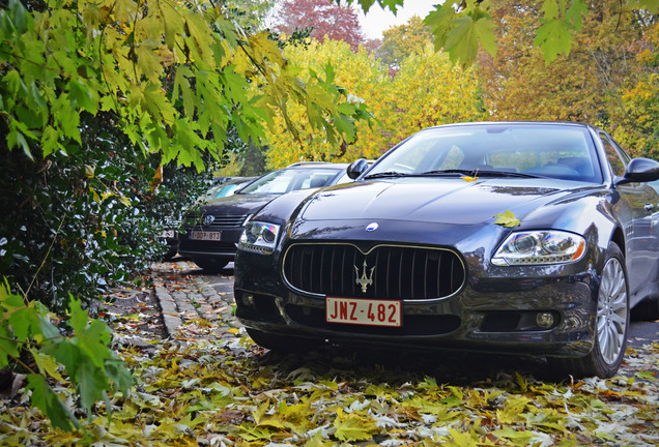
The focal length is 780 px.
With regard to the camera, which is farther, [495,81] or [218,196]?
[495,81]

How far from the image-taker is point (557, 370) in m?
4.52

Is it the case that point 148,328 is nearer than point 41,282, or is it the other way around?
point 41,282

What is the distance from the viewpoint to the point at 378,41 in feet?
236

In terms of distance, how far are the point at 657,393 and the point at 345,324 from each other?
183 cm

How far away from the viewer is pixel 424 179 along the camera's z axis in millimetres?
5457

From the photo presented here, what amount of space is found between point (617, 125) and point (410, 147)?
26489 millimetres

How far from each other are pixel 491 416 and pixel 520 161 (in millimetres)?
2329

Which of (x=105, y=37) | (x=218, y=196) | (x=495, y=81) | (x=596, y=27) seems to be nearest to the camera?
(x=105, y=37)

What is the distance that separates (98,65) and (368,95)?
35043mm

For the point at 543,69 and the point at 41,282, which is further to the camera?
the point at 543,69

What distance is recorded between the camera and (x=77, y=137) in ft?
10.8

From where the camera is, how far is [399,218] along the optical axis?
454 centimetres

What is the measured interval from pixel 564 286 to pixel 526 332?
0.32 m

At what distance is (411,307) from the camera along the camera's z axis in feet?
14.1

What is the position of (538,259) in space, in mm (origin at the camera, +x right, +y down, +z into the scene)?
(1125, 193, 4203)

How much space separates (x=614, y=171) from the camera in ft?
19.3

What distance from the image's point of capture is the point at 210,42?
283cm

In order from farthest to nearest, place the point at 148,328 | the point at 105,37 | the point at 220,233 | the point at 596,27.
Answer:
the point at 596,27 > the point at 220,233 > the point at 148,328 > the point at 105,37

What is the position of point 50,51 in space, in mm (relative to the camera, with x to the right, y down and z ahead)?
(-1076, -665, 3006)

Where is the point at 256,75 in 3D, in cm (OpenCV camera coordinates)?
(-32, -64, 338)

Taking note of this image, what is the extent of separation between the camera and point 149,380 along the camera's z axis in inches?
182

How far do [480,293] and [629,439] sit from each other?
1.05 meters
